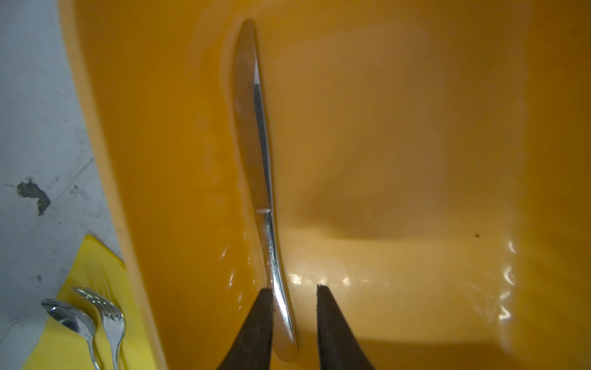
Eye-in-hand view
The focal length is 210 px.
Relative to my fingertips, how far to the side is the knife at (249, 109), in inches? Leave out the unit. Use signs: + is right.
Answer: -0.8
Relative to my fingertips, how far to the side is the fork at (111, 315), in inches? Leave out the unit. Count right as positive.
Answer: -5.7
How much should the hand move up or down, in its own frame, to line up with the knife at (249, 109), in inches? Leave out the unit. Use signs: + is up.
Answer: 2.7
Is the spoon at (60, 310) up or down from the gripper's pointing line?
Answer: down
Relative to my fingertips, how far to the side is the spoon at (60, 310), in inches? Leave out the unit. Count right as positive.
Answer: -6.9
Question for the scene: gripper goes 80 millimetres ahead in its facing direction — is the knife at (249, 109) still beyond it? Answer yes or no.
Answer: No
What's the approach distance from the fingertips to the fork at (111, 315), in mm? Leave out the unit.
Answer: 43
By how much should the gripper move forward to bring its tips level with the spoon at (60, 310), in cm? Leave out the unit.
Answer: 3.9
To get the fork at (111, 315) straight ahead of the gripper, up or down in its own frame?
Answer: down
